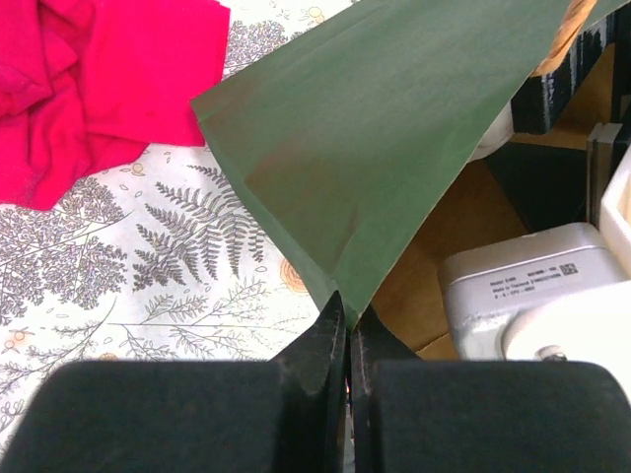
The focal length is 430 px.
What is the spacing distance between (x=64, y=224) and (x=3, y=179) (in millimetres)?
64

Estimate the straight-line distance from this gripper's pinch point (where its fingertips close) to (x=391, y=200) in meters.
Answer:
0.04

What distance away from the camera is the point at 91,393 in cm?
3.4

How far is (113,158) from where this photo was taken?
35.2 centimetres

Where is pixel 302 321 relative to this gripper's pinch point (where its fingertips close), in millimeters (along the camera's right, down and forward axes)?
(-24, 53, 220)

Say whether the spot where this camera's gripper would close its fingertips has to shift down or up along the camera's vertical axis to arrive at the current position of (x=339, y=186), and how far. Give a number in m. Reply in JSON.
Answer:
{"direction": "up", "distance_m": 0.036}

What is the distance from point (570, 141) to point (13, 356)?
41.5 centimetres

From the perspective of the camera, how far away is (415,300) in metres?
0.22

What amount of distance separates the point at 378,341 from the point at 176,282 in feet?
0.97

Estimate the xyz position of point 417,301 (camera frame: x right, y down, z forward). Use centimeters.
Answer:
(5.5, 3.5, 22.3)

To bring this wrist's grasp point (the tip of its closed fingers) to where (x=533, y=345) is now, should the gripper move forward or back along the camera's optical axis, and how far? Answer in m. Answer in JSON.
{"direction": "back", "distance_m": 0.057}

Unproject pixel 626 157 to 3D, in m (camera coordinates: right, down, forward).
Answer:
(0.080, -0.021, 0.102)

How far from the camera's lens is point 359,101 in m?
0.15

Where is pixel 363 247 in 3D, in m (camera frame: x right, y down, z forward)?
(0.014, 0.003, 0.118)

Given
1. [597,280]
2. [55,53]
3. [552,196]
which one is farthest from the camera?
[55,53]

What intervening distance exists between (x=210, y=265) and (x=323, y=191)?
0.24 meters

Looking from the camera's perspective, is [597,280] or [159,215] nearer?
[597,280]

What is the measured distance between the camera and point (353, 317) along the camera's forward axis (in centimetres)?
11.2

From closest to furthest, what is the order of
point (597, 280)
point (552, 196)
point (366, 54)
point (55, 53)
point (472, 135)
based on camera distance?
point (597, 280) → point (472, 135) → point (366, 54) → point (552, 196) → point (55, 53)

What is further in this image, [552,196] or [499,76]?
[552,196]

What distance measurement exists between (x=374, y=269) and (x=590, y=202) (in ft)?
0.24

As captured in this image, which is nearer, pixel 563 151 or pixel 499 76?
pixel 499 76

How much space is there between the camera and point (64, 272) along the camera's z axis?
13.90 inches

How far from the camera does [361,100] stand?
14.6 cm

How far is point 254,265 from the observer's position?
1.202 feet

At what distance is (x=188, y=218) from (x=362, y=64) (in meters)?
0.24

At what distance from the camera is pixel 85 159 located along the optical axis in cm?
34.2
